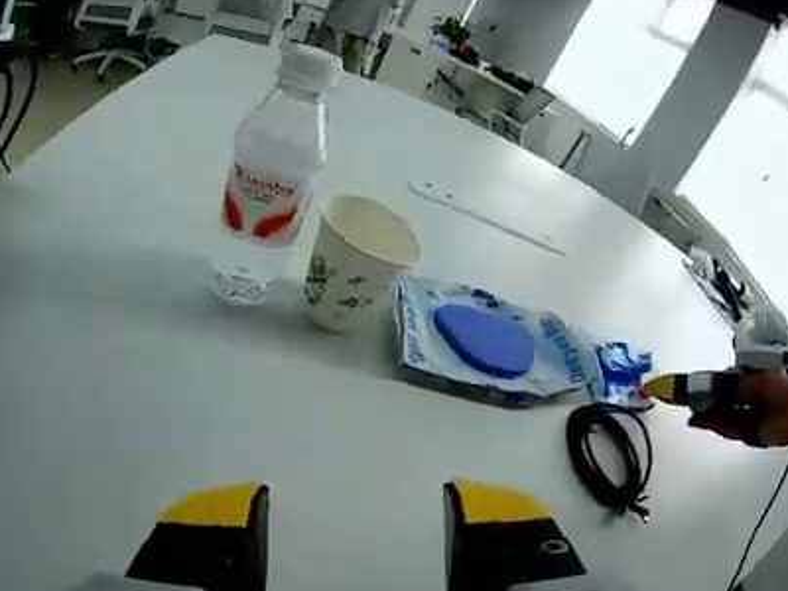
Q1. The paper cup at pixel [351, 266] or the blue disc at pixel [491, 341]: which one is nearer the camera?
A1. the paper cup

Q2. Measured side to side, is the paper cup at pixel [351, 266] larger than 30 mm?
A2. yep

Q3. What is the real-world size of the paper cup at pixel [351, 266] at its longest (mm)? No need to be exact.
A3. approximately 95 mm

